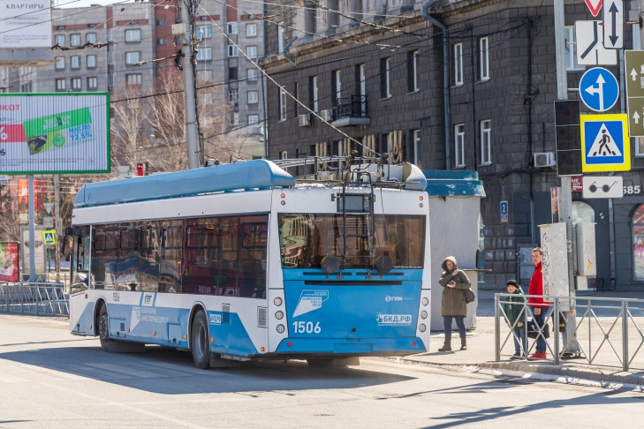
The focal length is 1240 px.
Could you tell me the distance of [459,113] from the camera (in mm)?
44812

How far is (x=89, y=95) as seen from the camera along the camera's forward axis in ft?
156

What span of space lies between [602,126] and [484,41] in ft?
84.5

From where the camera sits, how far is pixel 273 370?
61.5ft

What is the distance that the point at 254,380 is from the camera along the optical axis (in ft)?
55.8

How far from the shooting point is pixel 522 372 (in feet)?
58.0

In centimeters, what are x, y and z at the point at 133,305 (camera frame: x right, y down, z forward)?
(-324, 157, 2130)

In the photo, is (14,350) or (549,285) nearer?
(549,285)

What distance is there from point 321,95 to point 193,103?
26.8 metres

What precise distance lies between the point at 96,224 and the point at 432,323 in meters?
7.03

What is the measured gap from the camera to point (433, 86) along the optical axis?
45.9 m

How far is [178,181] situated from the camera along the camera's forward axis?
19.8m

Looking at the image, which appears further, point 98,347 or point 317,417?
point 98,347

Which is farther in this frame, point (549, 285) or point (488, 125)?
point (488, 125)

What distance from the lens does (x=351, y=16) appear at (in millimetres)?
50594

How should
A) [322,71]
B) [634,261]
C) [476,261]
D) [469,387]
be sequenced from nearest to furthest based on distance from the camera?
[469,387]
[476,261]
[634,261]
[322,71]

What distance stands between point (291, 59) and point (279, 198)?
3913 cm

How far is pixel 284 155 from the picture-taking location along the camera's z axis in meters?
57.5

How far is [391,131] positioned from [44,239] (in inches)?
610

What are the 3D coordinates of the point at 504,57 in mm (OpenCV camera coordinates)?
(6210, -5325, 42062)

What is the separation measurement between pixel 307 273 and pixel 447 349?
5.44 meters

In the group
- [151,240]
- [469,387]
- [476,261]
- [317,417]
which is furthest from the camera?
[476,261]

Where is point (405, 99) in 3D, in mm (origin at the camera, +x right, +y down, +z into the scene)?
(3246, -4459, 47906)
